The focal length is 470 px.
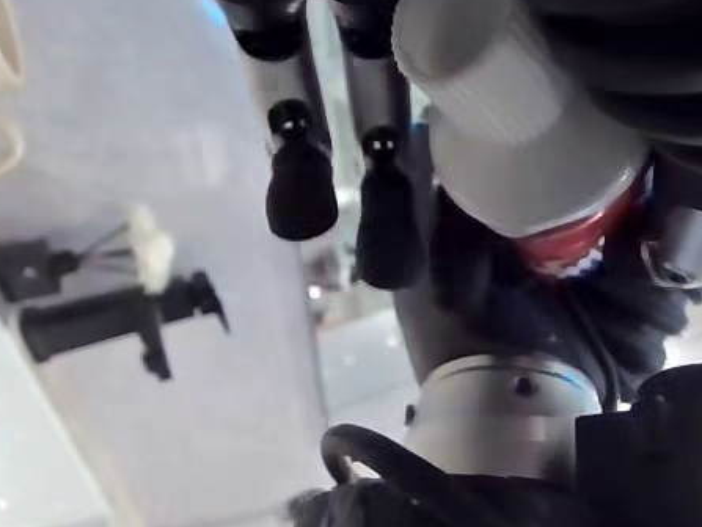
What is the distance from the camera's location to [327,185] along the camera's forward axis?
11.8cm

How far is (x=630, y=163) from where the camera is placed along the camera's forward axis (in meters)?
0.074

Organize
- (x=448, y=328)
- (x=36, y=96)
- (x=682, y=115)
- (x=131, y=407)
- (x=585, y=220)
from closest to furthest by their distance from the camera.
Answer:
(x=682, y=115) < (x=585, y=220) < (x=448, y=328) < (x=36, y=96) < (x=131, y=407)

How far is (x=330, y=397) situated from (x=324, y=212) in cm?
66.6

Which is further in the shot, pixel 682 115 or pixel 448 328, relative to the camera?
pixel 448 328

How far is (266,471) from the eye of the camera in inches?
29.87

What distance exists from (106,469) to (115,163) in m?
0.391

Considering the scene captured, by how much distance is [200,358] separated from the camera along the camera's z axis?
635mm

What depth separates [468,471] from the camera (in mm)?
90

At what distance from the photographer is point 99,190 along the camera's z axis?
51.5cm

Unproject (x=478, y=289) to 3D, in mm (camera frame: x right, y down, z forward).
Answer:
(33, 7, 120)

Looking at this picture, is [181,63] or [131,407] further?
[131,407]

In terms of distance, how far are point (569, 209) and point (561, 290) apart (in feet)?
0.158

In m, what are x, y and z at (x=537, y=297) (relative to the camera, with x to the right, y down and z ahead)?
(0.049, 0.009, 0.117)

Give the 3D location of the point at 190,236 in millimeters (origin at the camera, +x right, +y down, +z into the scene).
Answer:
(-178, -30, 569)

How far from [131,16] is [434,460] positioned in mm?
507

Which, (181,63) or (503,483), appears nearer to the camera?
(503,483)

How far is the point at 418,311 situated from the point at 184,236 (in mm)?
482

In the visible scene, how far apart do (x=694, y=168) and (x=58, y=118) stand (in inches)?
20.95

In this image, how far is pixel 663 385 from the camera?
8.8 cm

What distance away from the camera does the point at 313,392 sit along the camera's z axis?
2.418 ft

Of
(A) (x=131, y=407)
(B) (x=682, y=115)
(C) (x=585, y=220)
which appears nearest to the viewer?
(B) (x=682, y=115)

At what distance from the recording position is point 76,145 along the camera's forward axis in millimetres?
492
